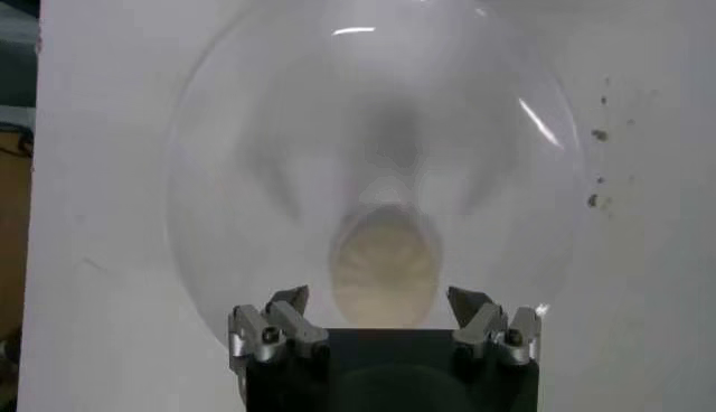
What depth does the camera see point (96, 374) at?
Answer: 277 mm
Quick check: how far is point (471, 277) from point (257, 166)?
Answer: 193 mm
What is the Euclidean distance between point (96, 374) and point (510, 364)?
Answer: 301 mm
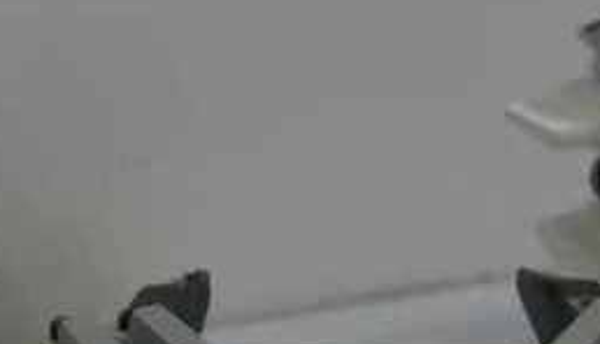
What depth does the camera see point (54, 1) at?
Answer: 635 mm
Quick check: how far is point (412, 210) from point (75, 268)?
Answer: 298 mm
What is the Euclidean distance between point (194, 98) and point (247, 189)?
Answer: 90 mm
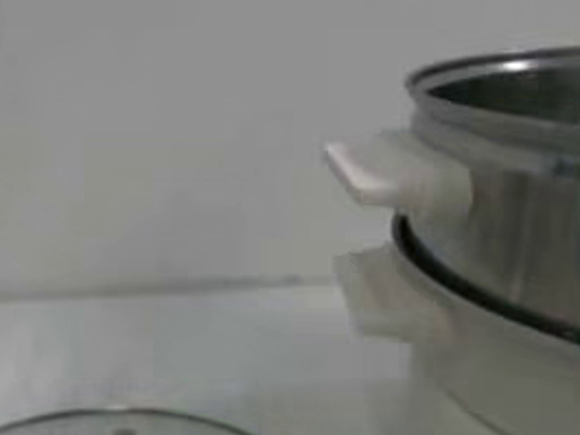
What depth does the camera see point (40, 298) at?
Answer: 656 mm
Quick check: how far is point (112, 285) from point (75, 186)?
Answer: 99 mm
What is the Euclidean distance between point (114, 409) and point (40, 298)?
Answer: 229 mm
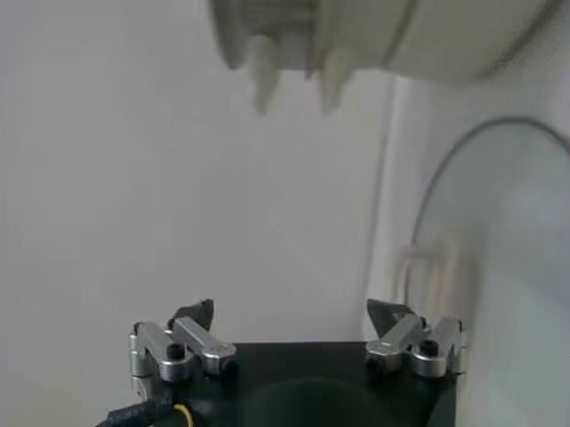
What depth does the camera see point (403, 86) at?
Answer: 563 mm
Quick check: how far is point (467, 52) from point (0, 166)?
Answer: 706 mm
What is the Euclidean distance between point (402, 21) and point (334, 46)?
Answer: 46 mm
